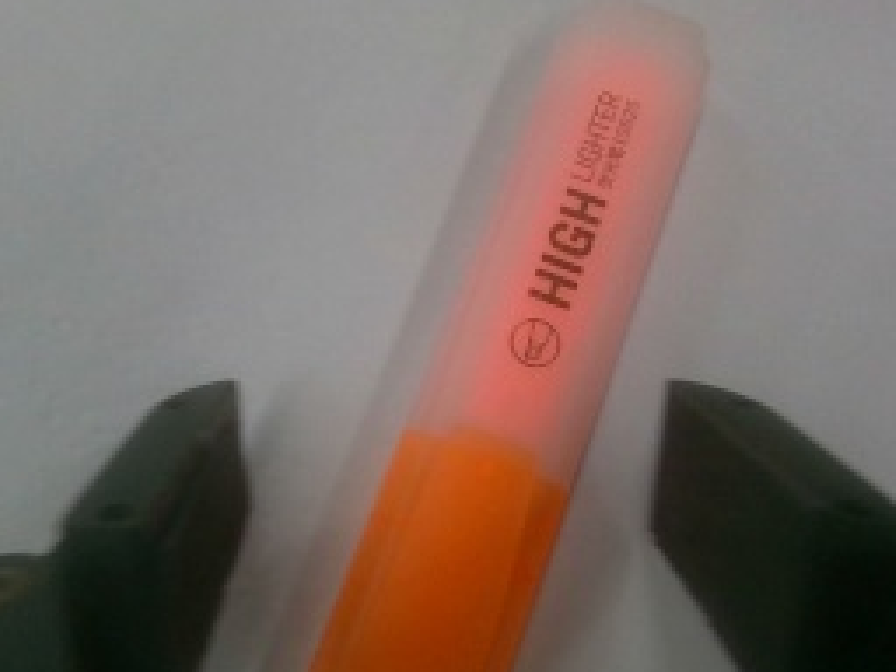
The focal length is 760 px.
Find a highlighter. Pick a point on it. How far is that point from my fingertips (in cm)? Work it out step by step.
Where the fingertips would meet: pixel (443, 439), depth ≈ 11.4 cm
Highlighter: pixel (418, 652), depth ≈ 9.6 cm
Ahead = object depth − fingertip depth = 9.6 − 11.4 = -1.8 cm
Right of the fingertips ≈ -0.5 cm
Down from the fingertips ≈ 2.6 cm
Straight-line distance = √(ahead² + right² + down²) = √((-1.8)² + (-0.5)² + 2.6²) = 3.2 cm
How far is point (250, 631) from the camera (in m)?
0.11
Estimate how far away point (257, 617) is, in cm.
11.0
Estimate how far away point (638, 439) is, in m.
0.12
